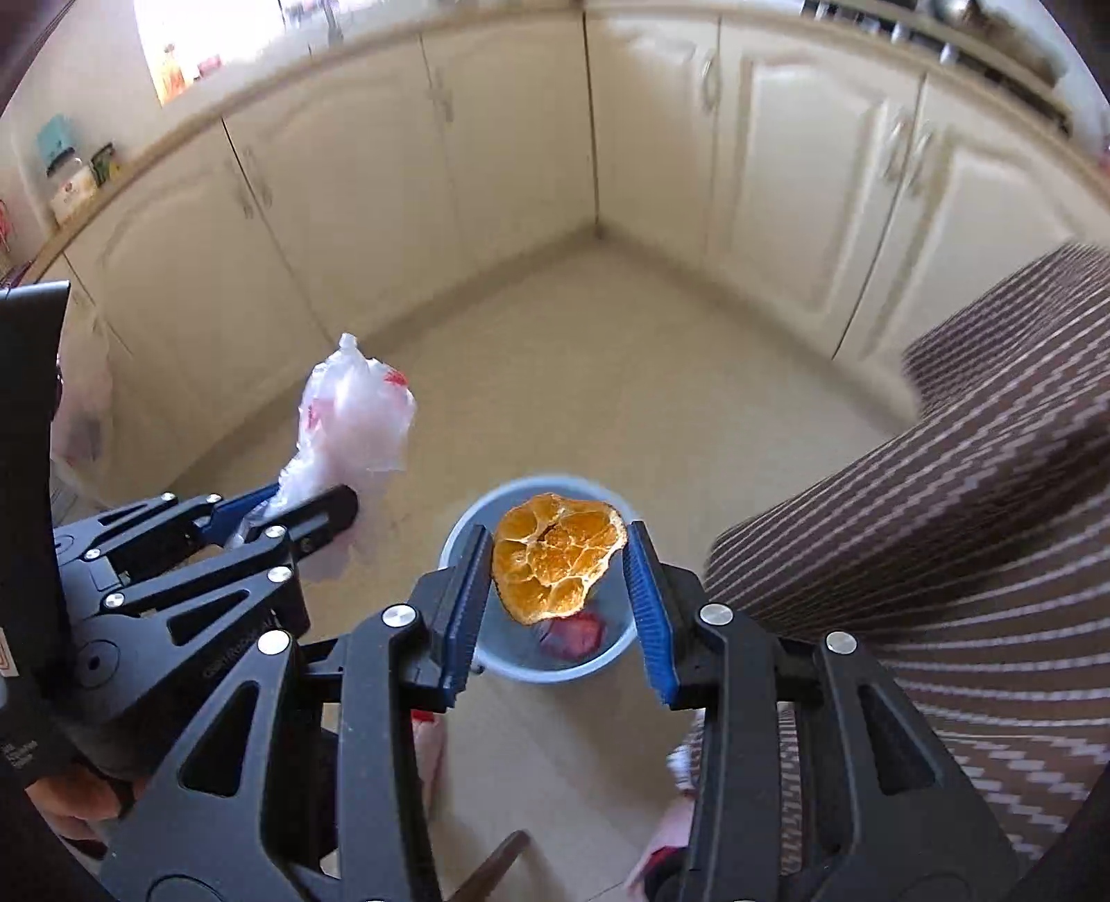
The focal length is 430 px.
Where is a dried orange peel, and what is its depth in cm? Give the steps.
Position in the image: (553, 546)
Edges: (500, 521), (593, 583)
Size in the image = sqrt((593 - 500)^2 + (583 - 521)^2) = 112 px
Real size ≈ 3.2 cm
Distance = focal length * real size / size in the image = 430 * 3.2 / 112 = 12.3 cm
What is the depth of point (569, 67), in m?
0.79
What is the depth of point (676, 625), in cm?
7.5
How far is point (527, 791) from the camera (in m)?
0.48
